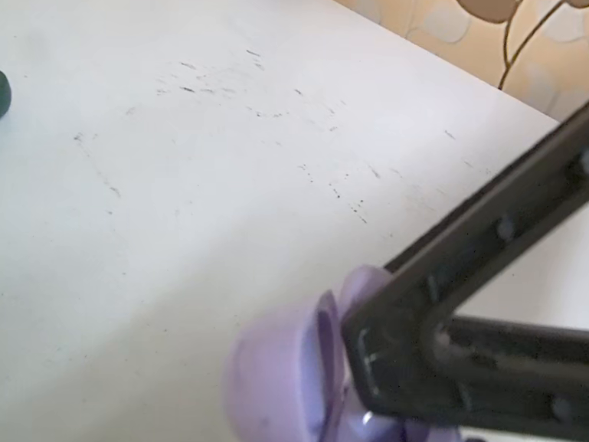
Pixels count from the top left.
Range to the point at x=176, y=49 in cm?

45.2 cm.

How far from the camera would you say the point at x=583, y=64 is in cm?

56.1 cm.

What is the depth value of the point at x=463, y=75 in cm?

57.2 cm.

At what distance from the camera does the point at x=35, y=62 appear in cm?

39.2 cm.

